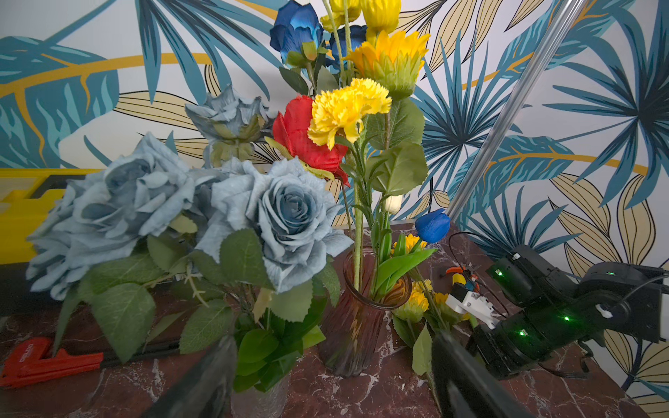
Compared with the jaws, is the sunflower on the left or the right?
Right.
Should the hand be moved left or right to match up with the yellow flower?
Right.
Along the gripper's forward direction, how far do the fingertips have left to the sunflower?
About 17.7 cm.
if the hand moves 6 cm straight ahead, does it still fall short of the yellow flower
Yes.
